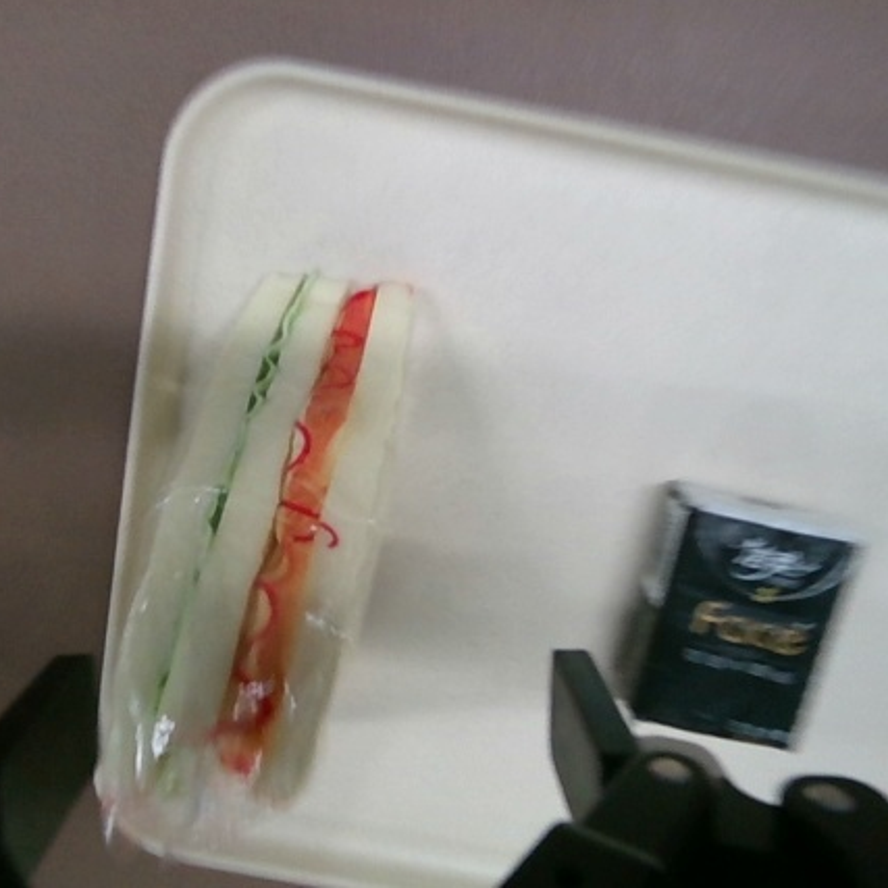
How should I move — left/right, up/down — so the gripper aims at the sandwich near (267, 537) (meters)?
0.025 to the left, 0.016 up
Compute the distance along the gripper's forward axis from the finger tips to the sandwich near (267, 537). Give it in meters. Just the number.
0.028
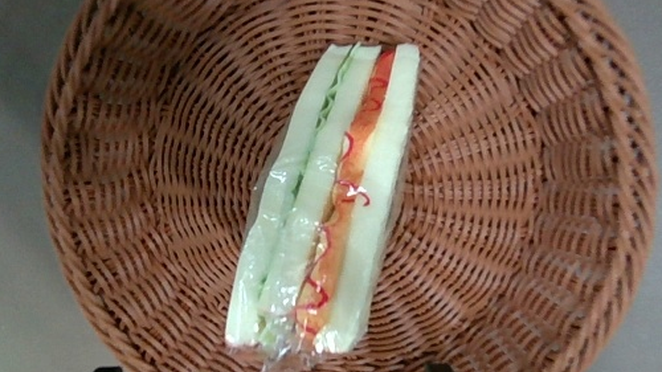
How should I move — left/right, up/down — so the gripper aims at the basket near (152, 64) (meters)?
0.086 to the left, 0.106 up
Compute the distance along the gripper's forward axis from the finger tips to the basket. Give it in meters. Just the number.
0.125
